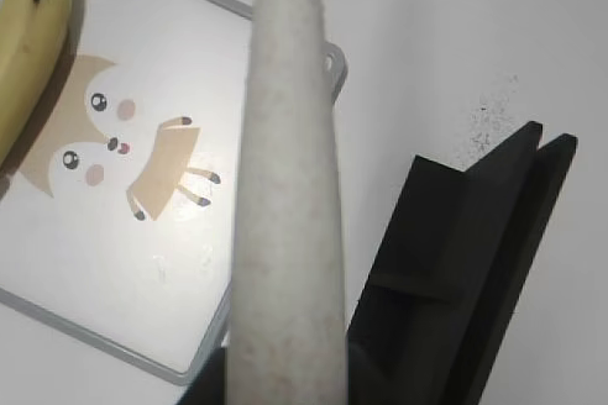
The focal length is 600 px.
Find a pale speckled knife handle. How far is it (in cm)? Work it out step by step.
Pixel: (287, 348)
Edges: (232, 289), (342, 289)
Span in the image = 342 − 232 = 110 px
True span ≈ 1.7 cm
Depth = focal length × true span / span in the image = 600 × 1.7 / 110 = 9.3 cm
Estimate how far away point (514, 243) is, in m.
0.25
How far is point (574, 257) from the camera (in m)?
0.36
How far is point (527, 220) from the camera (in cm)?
24.7
